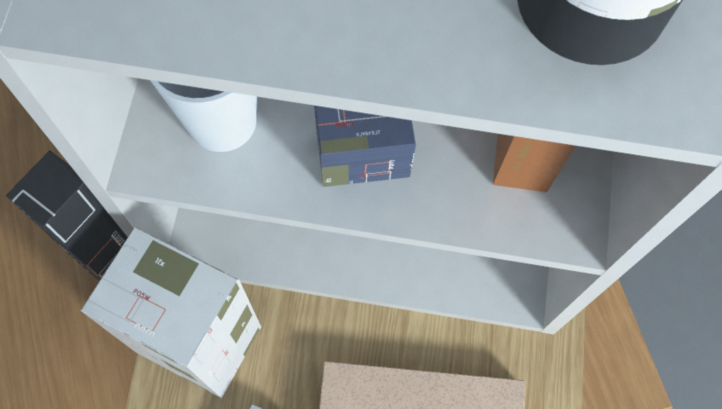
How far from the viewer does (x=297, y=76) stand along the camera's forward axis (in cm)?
39.8

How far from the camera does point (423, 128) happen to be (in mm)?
604

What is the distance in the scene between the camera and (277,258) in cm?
76.9

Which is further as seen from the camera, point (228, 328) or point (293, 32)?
point (228, 328)

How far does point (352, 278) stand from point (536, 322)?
0.568 ft

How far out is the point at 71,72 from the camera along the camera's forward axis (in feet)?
1.619

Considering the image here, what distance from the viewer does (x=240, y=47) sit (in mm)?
403

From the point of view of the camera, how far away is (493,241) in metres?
0.574

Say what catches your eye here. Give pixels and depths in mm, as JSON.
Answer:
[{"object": "box", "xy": [175, 311], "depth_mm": 593}]

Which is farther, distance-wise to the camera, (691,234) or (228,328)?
(691,234)

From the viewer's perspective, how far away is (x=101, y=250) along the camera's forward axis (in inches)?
26.56

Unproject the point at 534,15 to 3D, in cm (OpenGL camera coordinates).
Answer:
(8.3, 9.1, -39.7)

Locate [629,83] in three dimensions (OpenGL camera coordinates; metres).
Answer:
(0.130, 0.059, -0.399)

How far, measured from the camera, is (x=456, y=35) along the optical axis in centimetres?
40.7

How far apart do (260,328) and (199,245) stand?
0.096 metres

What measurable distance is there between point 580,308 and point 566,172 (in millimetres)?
133

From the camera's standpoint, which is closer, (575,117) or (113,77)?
(575,117)

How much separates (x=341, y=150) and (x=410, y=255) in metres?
0.258
